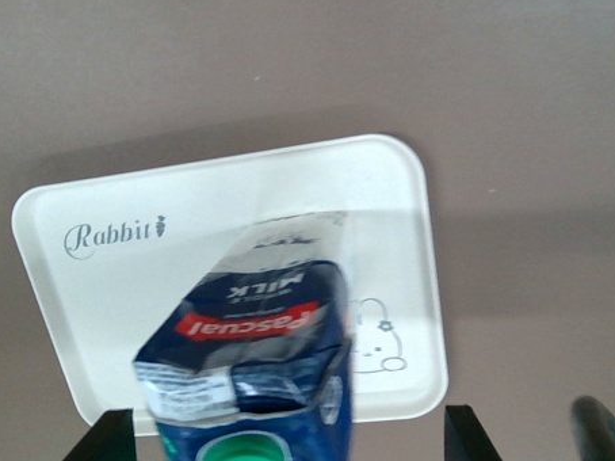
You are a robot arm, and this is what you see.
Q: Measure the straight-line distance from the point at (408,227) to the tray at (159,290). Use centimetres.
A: Between the point at (408,227) and the tray at (159,290), the distance is 19.2 centimetres.
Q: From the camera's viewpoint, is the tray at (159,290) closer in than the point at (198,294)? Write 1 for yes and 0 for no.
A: 0
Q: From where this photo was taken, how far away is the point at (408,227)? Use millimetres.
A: From the lens, the point at (408,227) is about 359 millimetres away.
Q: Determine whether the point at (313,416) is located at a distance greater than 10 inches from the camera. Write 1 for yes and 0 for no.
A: 0
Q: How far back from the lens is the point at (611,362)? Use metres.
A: From the viewpoint of this photo, the point at (611,362) is 0.375 metres away.
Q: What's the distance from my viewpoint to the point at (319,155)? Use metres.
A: Relative to the camera, the point at (319,155) sits at a depth of 0.351 metres.
